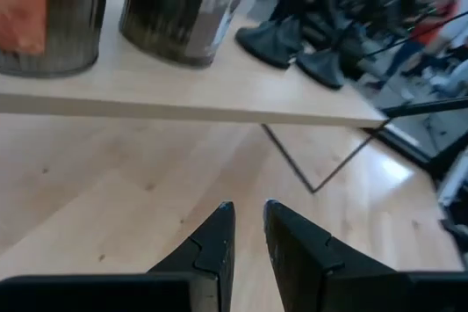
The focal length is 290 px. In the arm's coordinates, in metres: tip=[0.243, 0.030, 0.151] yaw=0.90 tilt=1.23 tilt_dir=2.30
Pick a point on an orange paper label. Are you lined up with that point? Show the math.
Orange paper label: pixel (4, 23)
Going straight down, the gripper lands: below the picture
Gap right in the picture ≈ -0.111 m
Gap up in the picture ≈ 0.053 m
Picture right, in the arm's axes = (cos(yaw), sin(yaw)) = (cos(0.90), sin(0.90)) = (0.622, 0.783)
Picture up, in the arm's axes = (-sin(yaw), cos(yaw)) = (-0.783, 0.622)
Move = gap right * picture right + gap up * picture up = -0.111 * (0.622, 0.783) + 0.053 * (-0.783, 0.622) = (-0.111, -0.054) m
Goal = tip + move = (0.243, 0.030) + (-0.111, -0.054) = (0.132, -0.024) m
Length of the move = sqrt((-0.111)^2 + (-0.054)^2) = 0.123 m
Lined up (within 0.02 m)? 0.123 >= 0.02, so no
